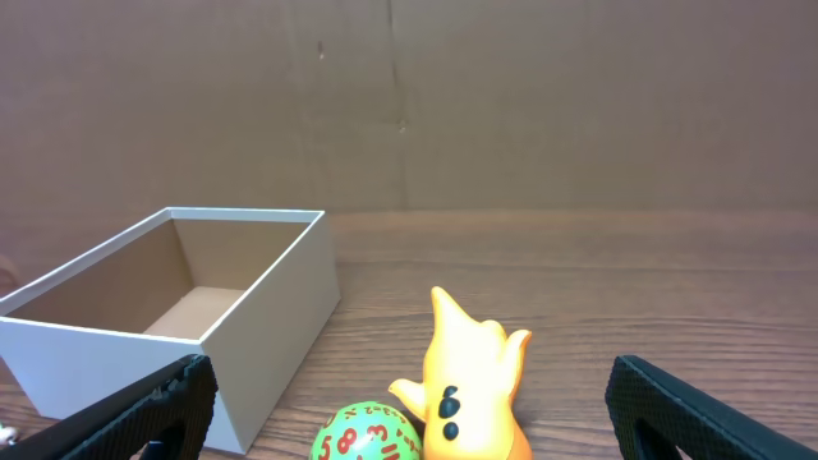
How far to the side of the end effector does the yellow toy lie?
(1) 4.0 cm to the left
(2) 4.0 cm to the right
2
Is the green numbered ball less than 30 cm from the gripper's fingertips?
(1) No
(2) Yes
2
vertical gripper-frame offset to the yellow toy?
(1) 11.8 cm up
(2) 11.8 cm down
2
